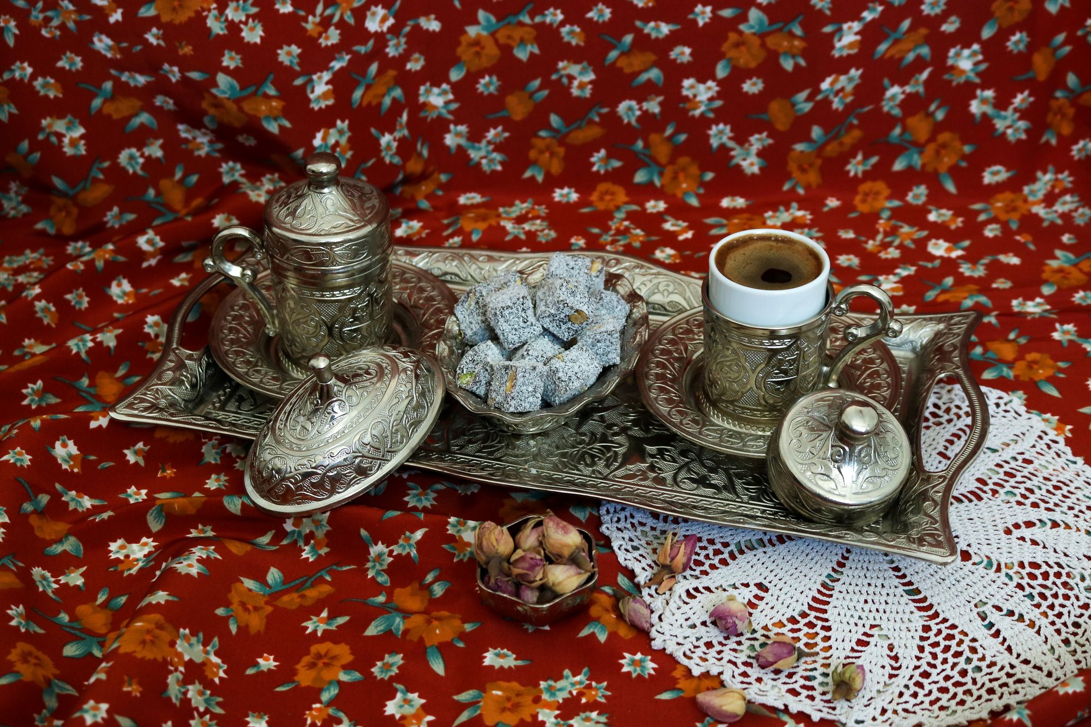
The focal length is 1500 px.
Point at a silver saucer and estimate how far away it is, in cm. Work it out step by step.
Location: (686, 371)
Endpoints: (638, 384), (898, 384)
Apparent span = 898 - 638 = 260 px
Actual span ≈ 11.7 cm
Distance from the camera = focal length · actual span / apparent span = 1500 · 11.7 / 260 = 67.5 cm
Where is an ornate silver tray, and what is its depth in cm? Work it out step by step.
Location: (621, 424)
Endpoints: (117, 404), (974, 450)
Apparent span = √((974 - 117)² + (450 - 404)²) = 858 px
Actual span ≈ 37.7 cm
Distance from the camera = focal length · actual span / apparent span = 1500 · 37.7 / 858 = 65.9 cm
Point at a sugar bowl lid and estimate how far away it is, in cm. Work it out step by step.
Location: (343, 429)
Endpoints: (252, 499), (435, 361)
Apparent span = √((435 - 252)² + (499 - 361)²) = 229 px
Actual span ≈ 9.3 cm
Distance from the camera = focal length · actual span / apparent span = 1500 · 9.3 / 229 = 60.9 cm
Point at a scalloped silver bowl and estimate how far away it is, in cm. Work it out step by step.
Location: (573, 405)
Endpoints: (450, 394), (647, 329)
Apparent span = √((647 - 450)² + (394 - 329)²) = 207 px
Actual span ≈ 8.8 cm
Distance from the camera = focal length · actual span / apparent span = 1500 · 8.8 / 207 = 63.8 cm
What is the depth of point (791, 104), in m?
0.84
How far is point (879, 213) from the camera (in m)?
0.85
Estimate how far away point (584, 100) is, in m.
0.85
